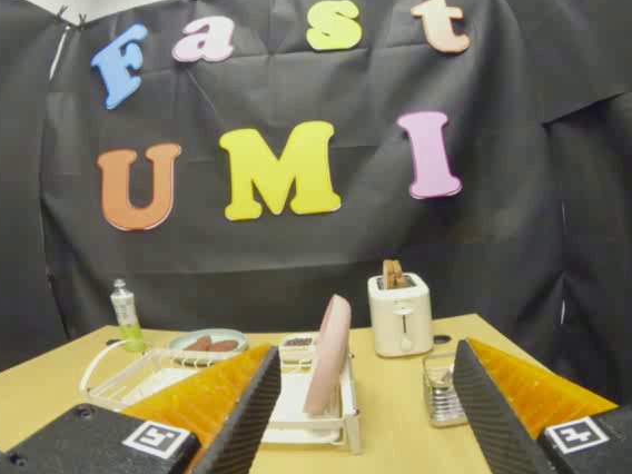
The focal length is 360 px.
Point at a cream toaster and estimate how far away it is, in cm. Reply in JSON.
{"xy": [400, 316], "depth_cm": 69.1}
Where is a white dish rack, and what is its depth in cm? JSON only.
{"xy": [314, 422], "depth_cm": 35.0}
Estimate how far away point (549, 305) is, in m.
1.050
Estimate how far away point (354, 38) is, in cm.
108.9
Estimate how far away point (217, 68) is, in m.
1.039
